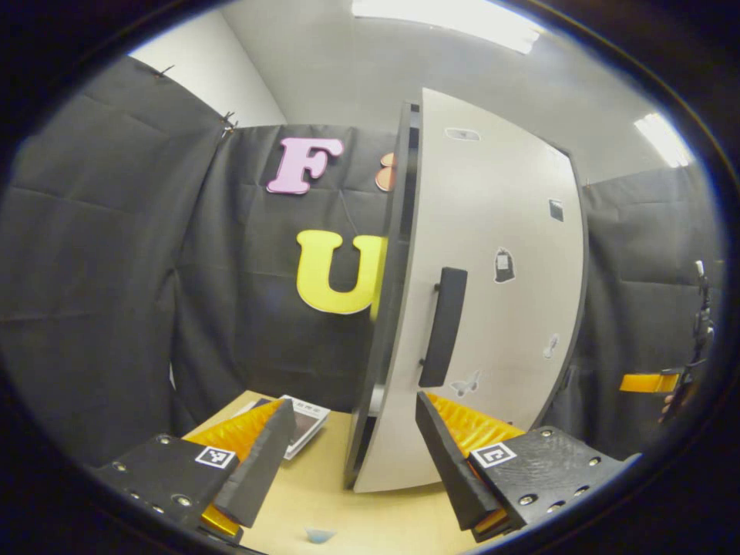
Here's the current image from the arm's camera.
In this image, the depth of pixel (324,121) is roughly 235.3 centimeters.
Between pixel (353,456) and pixel (354,304), the one more in the foreground is pixel (353,456).
Between pixel (177,287) and pixel (268,117), the one lying at greater depth is pixel (268,117).
The z-distance from the camera to pixel (176,270) is 78.4 centimeters.
